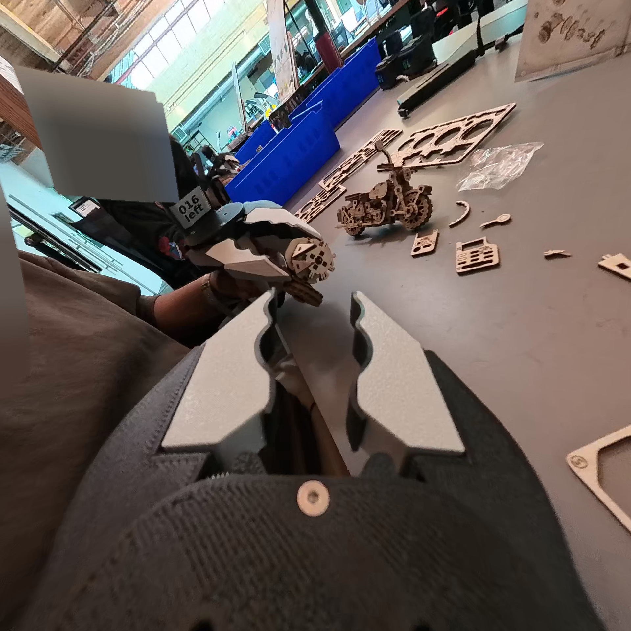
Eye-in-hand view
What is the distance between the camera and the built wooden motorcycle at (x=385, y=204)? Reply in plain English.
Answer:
The distance from the camera to the built wooden motorcycle at (x=385, y=204) is 11.2 in.
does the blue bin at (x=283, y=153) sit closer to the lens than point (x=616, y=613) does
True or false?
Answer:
false
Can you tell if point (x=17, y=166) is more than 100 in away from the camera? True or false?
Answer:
true
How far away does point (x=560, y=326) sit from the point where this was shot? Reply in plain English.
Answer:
Along the camera's viewing axis, point (x=560, y=326) is 5.9 in out.
